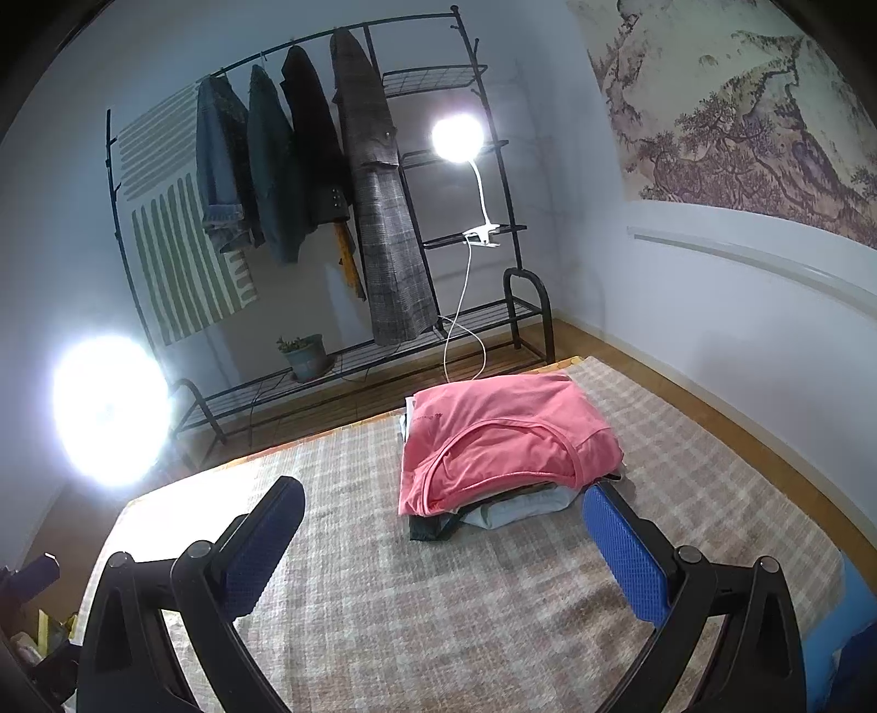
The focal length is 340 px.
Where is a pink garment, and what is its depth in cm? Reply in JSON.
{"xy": [488, 436], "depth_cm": 38.8}
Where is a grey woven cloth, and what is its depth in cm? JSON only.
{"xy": [403, 305], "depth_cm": 89.4}
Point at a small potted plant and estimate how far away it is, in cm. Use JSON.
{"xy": [306, 355], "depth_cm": 106.9}
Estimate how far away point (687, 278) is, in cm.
76.1
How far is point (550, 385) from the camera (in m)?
0.439
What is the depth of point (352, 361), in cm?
119.1
